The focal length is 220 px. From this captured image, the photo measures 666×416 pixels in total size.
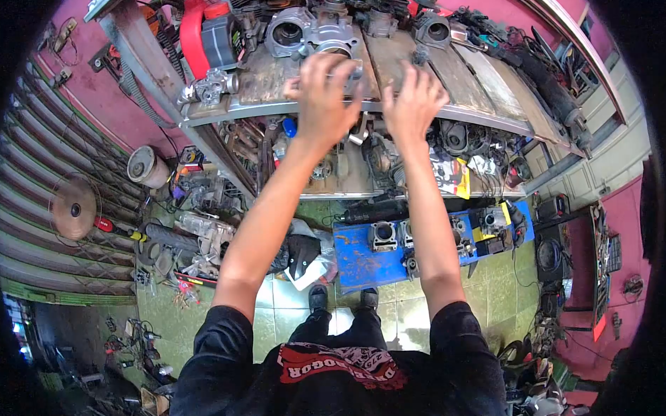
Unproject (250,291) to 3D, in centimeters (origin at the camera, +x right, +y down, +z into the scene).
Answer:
(-12.2, 12.5, 29.4)

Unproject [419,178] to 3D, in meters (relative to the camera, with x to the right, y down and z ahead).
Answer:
(0.145, -0.049, 0.343)

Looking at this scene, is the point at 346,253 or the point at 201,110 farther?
the point at 346,253

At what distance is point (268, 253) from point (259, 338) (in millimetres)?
1258

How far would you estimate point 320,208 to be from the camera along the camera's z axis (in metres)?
1.450

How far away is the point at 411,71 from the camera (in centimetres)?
27.7

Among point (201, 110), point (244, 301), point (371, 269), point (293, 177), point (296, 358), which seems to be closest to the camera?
point (296, 358)

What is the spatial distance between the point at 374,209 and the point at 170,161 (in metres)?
1.654

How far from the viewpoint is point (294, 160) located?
1.033ft

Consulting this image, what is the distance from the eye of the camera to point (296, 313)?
1235mm

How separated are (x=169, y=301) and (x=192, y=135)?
150.9 centimetres

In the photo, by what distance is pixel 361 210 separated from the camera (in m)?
1.344

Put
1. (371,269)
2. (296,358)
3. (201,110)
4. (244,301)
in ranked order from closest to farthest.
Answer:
1. (296,358)
2. (244,301)
3. (201,110)
4. (371,269)

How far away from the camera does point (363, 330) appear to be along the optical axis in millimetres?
723

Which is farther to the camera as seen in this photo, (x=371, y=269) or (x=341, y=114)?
(x=371, y=269)

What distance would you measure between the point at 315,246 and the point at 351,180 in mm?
442

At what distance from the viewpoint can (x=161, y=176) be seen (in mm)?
1333

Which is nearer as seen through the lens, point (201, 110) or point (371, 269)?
point (201, 110)

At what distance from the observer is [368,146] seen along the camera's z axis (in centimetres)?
96.1

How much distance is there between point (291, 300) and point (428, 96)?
1354mm

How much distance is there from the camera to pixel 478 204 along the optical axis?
1.319 meters

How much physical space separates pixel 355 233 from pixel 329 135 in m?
0.662

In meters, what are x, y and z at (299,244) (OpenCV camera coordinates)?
(-0.187, 0.209, 1.216)
